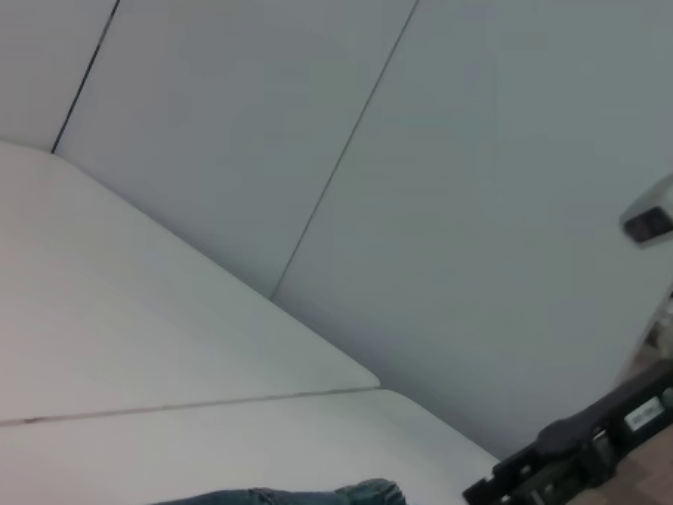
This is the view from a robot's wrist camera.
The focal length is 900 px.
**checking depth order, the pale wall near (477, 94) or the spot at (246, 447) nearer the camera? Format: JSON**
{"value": "spot at (246, 447)"}

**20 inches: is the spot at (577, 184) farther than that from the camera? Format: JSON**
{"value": true}

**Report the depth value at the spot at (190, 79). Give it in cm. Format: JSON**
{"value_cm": 108.4}

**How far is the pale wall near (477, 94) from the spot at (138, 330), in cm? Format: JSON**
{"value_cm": 42.4}

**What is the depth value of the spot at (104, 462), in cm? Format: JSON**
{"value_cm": 51.7}

